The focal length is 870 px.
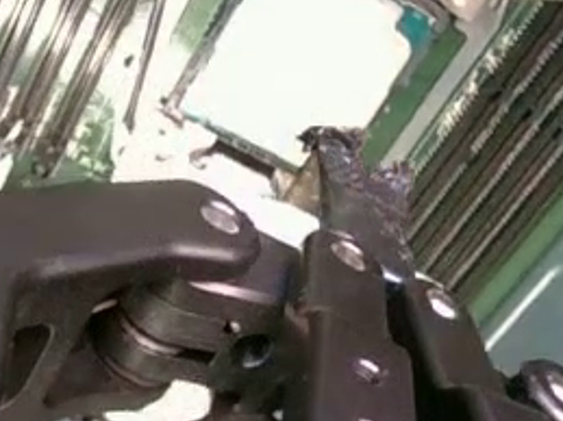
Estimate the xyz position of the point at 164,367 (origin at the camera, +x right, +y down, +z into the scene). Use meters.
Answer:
(-0.015, 0.020, 0.109)

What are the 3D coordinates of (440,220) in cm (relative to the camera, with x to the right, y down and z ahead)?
(4.5, 0.3, 24.5)

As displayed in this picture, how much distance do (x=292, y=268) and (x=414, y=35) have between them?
0.11 meters

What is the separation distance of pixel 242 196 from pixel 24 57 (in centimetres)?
6.7

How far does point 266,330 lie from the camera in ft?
0.37

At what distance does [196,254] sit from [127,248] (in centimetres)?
1.1

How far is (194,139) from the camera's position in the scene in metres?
0.23

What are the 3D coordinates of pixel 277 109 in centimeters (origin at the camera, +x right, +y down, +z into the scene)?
(-0.1, -2.6, 22.3)

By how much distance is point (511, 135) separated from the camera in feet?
0.76

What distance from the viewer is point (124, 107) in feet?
0.75

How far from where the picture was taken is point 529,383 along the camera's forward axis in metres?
0.12

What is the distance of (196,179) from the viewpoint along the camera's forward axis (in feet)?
0.77

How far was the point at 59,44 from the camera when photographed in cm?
22.0

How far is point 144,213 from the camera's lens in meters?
0.11

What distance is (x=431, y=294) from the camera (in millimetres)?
135
